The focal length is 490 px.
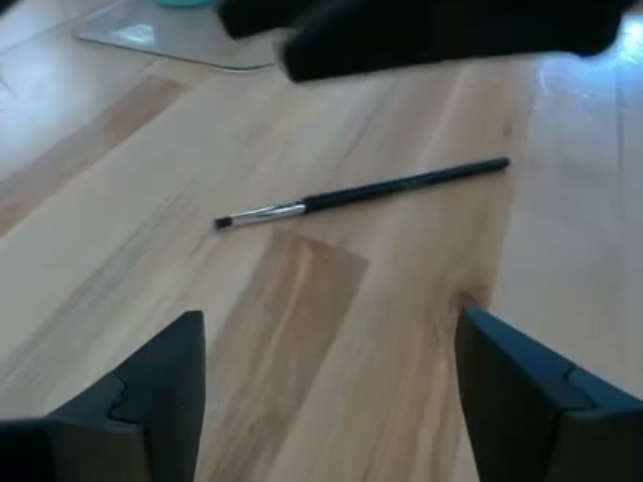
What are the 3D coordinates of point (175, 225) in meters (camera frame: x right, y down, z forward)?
(-0.058, -0.006, 0.189)

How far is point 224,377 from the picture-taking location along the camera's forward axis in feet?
0.47

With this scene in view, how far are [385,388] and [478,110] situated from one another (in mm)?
185

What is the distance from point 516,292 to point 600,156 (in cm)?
11.4

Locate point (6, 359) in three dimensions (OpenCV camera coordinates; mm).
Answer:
(-97, 36, 139)

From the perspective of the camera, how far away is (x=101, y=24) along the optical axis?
0.32 m

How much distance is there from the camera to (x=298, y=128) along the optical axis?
9.75 inches

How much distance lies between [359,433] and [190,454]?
0.212 ft

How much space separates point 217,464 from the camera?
12.5cm

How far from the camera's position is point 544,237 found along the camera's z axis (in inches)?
8.03

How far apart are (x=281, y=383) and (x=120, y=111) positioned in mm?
177

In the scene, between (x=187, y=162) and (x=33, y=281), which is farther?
(x=187, y=162)

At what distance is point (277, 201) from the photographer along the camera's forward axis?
8.07 inches

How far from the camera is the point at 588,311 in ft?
0.58

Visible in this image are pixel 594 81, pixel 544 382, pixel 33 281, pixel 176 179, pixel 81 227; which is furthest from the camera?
pixel 594 81

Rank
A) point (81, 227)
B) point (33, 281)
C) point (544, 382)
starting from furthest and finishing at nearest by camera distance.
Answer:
1. point (81, 227)
2. point (33, 281)
3. point (544, 382)

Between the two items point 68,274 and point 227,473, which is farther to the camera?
point 68,274

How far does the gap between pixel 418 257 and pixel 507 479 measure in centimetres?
11.7

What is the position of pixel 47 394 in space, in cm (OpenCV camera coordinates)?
(-8.0, 4.5, 13.3)

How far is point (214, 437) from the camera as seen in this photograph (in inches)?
5.12

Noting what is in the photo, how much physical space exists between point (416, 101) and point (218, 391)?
7.94 inches

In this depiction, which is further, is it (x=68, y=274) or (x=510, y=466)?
(x=68, y=274)

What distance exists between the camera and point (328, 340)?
0.516 ft
